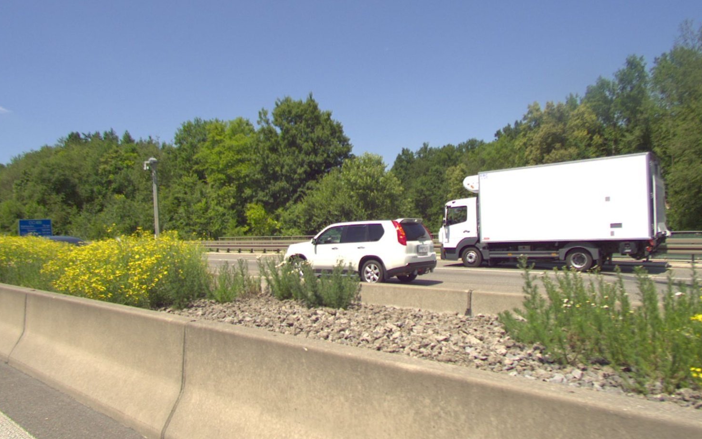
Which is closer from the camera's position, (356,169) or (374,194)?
(374,194)

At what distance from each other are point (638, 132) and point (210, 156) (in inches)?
1826

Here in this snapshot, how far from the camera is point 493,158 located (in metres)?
70.3

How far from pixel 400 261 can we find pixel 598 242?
23.8ft

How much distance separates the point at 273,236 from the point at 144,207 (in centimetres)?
3636

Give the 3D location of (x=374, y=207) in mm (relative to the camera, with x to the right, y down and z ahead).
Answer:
(1469, -744, 29777)

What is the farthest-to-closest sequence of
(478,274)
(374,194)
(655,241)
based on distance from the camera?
(374,194) → (655,241) → (478,274)

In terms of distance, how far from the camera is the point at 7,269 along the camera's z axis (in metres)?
7.62

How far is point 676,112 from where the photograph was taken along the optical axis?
1402 inches

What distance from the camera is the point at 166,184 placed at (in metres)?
67.8

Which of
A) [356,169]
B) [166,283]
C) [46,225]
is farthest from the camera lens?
[46,225]

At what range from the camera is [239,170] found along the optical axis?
5008 cm

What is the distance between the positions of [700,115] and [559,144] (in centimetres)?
2216

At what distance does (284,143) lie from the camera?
131 feet

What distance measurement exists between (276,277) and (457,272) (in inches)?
225

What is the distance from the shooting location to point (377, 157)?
3220cm

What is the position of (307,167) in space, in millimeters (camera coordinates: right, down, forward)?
(-3258, -3786, 35914)

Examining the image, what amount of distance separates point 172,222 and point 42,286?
58287 millimetres

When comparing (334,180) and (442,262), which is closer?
(442,262)

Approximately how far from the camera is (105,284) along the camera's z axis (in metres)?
5.30

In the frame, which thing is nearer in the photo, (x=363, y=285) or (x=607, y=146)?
(x=363, y=285)

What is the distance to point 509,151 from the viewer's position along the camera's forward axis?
7032cm

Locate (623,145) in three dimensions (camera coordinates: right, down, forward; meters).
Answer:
(29.74, -7.77, 53.60)
